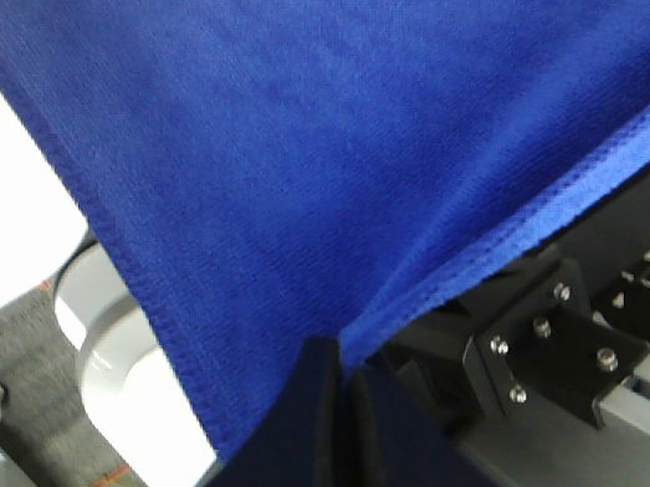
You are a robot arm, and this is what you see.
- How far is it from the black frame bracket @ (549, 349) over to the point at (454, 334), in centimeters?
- 5.0 cm.
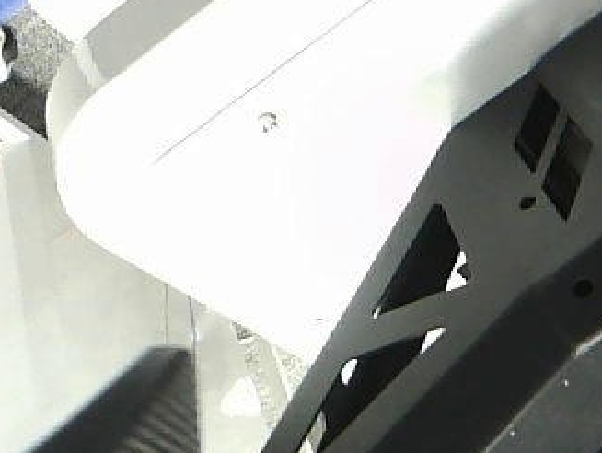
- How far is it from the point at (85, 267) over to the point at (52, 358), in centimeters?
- 13.7 cm.
